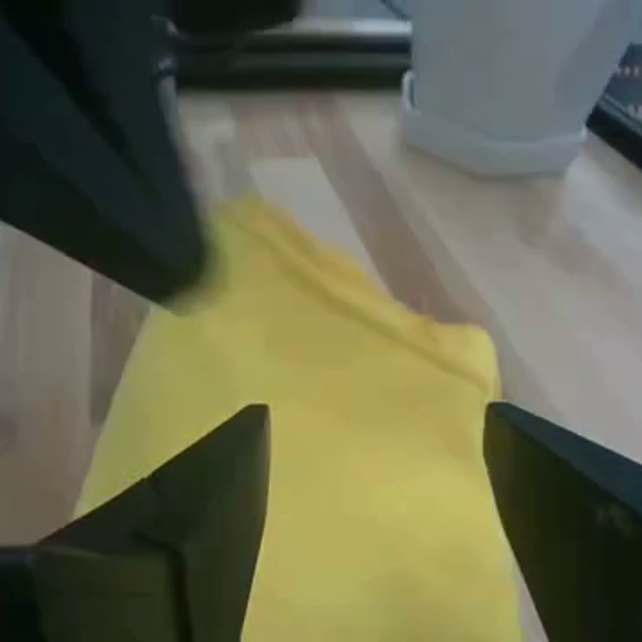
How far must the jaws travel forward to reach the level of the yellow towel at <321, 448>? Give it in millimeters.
74

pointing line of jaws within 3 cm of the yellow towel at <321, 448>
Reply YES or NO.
NO.

